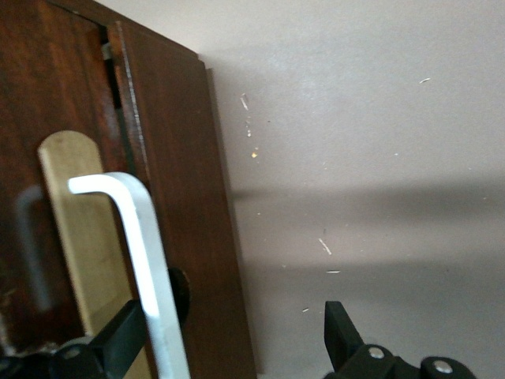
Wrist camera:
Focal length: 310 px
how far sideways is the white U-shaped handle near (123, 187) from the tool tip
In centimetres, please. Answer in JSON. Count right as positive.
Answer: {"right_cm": -5}
